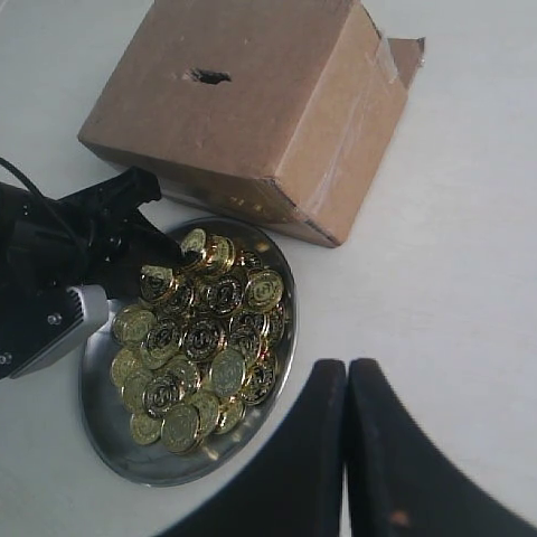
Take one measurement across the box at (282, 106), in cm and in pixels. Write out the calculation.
True span ≈ 21.7 cm
Opposite edges: (132, 41), (384, 151)
Apparent span = √((384 - 132)² + (151 - 41)²) = 275 px
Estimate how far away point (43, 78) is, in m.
0.70
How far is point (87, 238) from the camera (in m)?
0.33
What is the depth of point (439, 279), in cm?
37.5
